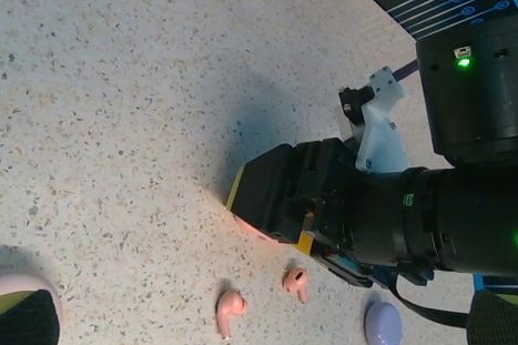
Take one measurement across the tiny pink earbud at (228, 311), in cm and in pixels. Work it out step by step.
True size ~ 2.8 cm
Edges: (218, 329), (239, 294)
Size in pixels = sqrt((239 - 218)**2 + (329 - 294)**2) = 41 px
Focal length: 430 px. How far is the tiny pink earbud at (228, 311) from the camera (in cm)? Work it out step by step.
Distance = focal length * true size / size in pixels = 430 * 2.8 / 41 = 29.4 cm
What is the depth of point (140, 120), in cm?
28.5
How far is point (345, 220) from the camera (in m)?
0.257
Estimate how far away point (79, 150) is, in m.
0.251
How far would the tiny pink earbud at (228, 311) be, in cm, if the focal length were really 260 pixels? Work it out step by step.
Distance = focal length * true size / size in pixels = 260 * 2.8 / 41 = 17.8 cm
